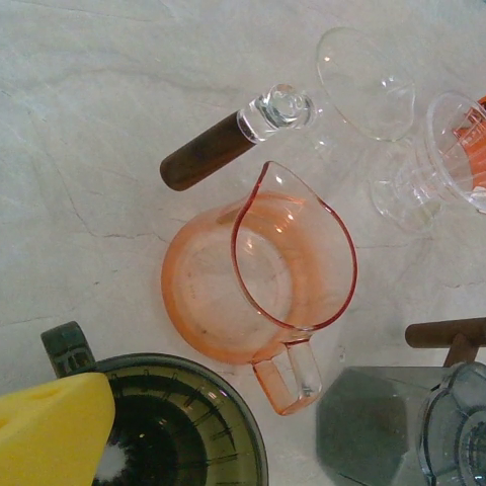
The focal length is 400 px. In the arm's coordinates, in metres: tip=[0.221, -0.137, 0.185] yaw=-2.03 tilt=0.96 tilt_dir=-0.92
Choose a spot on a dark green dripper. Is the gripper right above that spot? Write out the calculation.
Dark green dripper: pixel (175, 431)
Where the gripper would land: (178, 396)
Offset right in the picture ≈ 0.008 m
Offset up in the picture ≈ -0.015 m
Picture right, in the arm's axes = (cos(yaw), sin(yaw)) = (cos(-2.03), sin(-2.03)) = (-0.443, -0.896)
Picture up, in the arm's axes = (-sin(yaw), cos(yaw)) = (0.896, -0.443)
Move = offset right * picture right + offset up * picture up = 0.008 * (-0.443, -0.896) + (-0.015) * (0.896, -0.443) = (-0.017, -0.001) m
Target = tip + move = (0.221, -0.137) + (-0.017, -0.001) = (0.204, -0.138) m
Distance to move = sqrt((-0.017)^2 + (-0.001)^2) = 0.017 m
Lined up (within 0.02 m)? 0.017 < 0.02, so yes
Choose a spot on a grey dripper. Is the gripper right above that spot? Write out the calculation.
Grey dripper: pixel (459, 415)
Where the gripper would land: (178, 396)
Offset right in the picture ≈ 0.139 m
Offset up in the picture ≈ -0.010 m
Picture right, in the arm's axes = (cos(yaw), sin(yaw)) = (cos(-2.03), sin(-2.03)) = (-0.443, -0.896)
Picture up, in the arm's axes = (-sin(yaw), cos(yaw)) = (0.896, -0.443)
Move = offset right * picture right + offset up * picture up = 0.139 * (-0.443, -0.896) + (-0.010) * (0.896, -0.443) = (-0.071, -0.120) m
Target = tip + move = (0.221, -0.137) + (-0.071, -0.120) = (0.150, -0.257) m
Distance to move = sqrt((-0.071)^2 + (-0.120)^2) = 0.139 m
Lined up (within 0.02 m)? 0.139 >= 0.02, so no
